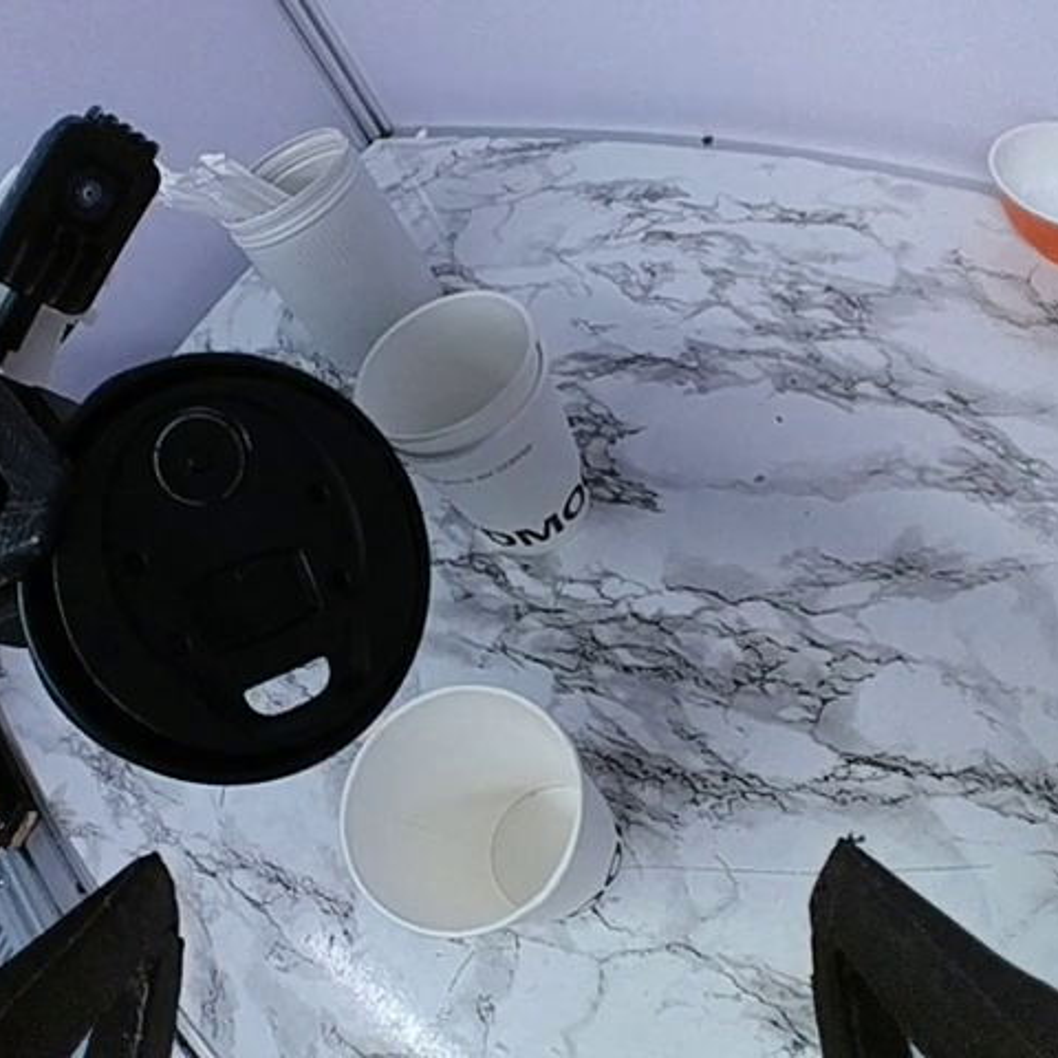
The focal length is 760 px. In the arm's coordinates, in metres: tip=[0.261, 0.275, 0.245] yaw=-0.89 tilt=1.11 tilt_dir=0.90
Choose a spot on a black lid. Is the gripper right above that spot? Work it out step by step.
Black lid: at (239, 534)
Where the gripper would land: (716, 947)
Gap right in the picture ≈ -0.046 m
Gap up in the picture ≈ 0.067 m
Picture right, in the arm's axes = (cos(yaw), sin(yaw)) = (cos(-0.89), sin(-0.89)) = (0.629, -0.777)
Picture up, in the arm's axes = (-sin(yaw), cos(yaw)) = (0.777, 0.629)
Move = gap right × picture right + gap up × picture up = -0.046 × (0.629, -0.777) + 0.067 × (0.777, 0.629) = (0.023, 0.078) m
Target = tip + move = (0.261, 0.275) + (0.023, 0.078) = (0.284, 0.353) m
Length of the move = √(0.023² + 0.078²) = 0.081 m
Lined up (within 0.02 m)? 0.081 ≥ 0.02, so no
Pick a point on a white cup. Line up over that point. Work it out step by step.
White cup: at (474, 821)
Where the gripper would land: (716, 947)
Gap right in the picture ≈ -0.096 m
Gap up in the picture ≈ 0.064 m
Picture right, in the arm's axes = (cos(yaw), sin(yaw)) = (cos(-0.89), sin(-0.89)) = (0.629, -0.777)
Picture up, in the arm's axes = (-sin(yaw), cos(yaw)) = (0.777, 0.629)
Move = gap right × picture right + gap up × picture up = -0.096 × (0.629, -0.777) + 0.064 × (0.777, 0.629) = (-0.011, 0.115) m
Target = tip + move = (0.261, 0.275) + (-0.011, 0.115) = (0.250, 0.390) m
Length of the move = √((-0.011)² + 0.115²) = 0.116 m
Lined up already (within 0.02 m)? 0.116 ≥ 0.02, so no
